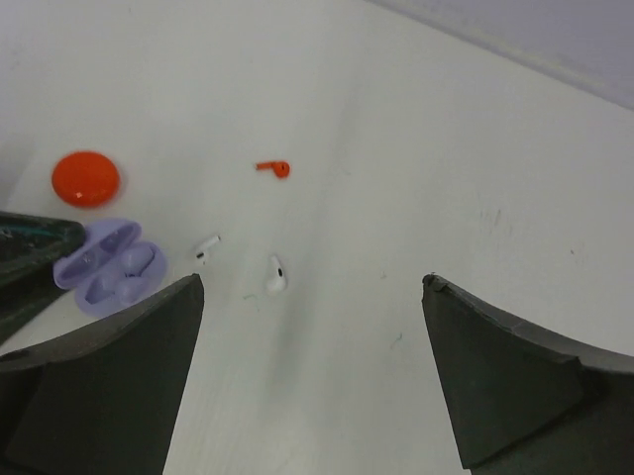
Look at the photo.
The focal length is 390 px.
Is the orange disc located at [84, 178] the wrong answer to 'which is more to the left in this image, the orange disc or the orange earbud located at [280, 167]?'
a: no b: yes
a

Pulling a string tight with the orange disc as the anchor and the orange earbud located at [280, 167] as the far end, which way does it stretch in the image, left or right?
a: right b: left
a

